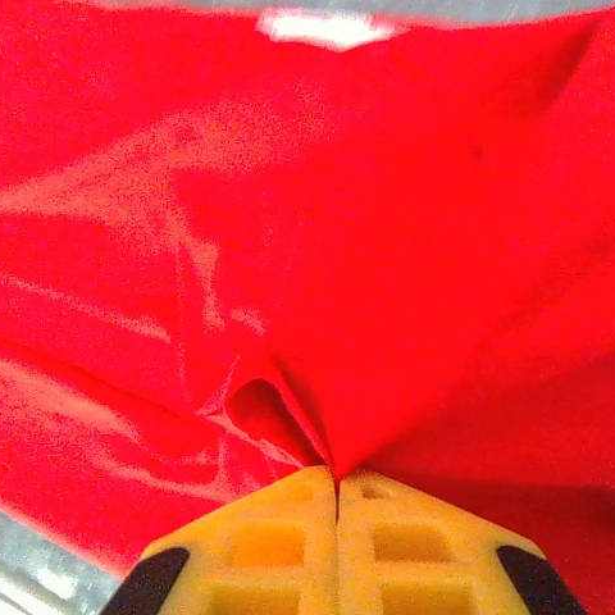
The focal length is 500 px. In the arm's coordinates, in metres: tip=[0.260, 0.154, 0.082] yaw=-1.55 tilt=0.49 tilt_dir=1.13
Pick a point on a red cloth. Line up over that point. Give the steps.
Red cloth: at (438, 256)
Where the gripper would land: (424, 386)
Gap right in the picture ≈ 0.004 m
Gap up in the picture ≈ 0.038 m
Picture right, in the arm's axes = (cos(yaw), sin(yaw)) = (cos(-1.55), sin(-1.55)) = (0.021, -1.000)
Picture up, in the arm's axes = (-sin(yaw), cos(yaw)) = (1.000, 0.021)
Move = gap right × picture right + gap up × picture up = 0.004 × (0.021, -1.000) + 0.038 × (1.000, 0.021) = (0.038, -0.003) m
New position = tip + move = (0.260, 0.154) + (0.038, -0.003) = (0.298, 0.151) m
Length of the move = √(0.038² + (-0.003)²) = 0.038 m
Lined up to begin with (within 0.02 m)? 0.038 ≥ 0.02, so no
